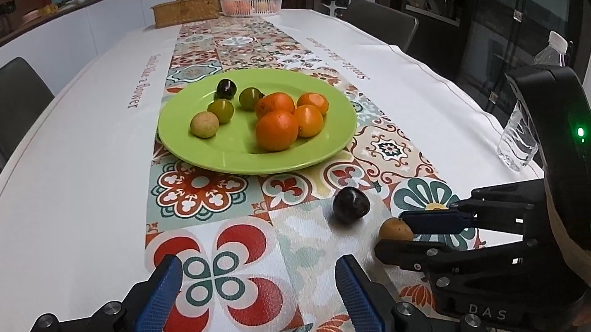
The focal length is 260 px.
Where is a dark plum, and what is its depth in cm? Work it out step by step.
Pixel: (351, 203)
Edge pixels: (339, 190), (359, 220)
Span in pixels = √((359 - 339)² + (220 - 190)²) = 36 px
True span ≈ 2.7 cm
Distance from the camera = focal length × true span / span in pixels = 260 × 2.7 / 36 = 19.5 cm
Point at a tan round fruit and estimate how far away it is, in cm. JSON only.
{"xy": [395, 229], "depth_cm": 15.8}
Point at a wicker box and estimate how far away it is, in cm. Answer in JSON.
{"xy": [185, 12], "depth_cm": 76.9}
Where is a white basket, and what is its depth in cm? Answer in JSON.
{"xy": [252, 4], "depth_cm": 78.1}
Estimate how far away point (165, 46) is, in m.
0.556
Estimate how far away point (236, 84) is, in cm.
32.9
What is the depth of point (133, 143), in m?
0.270
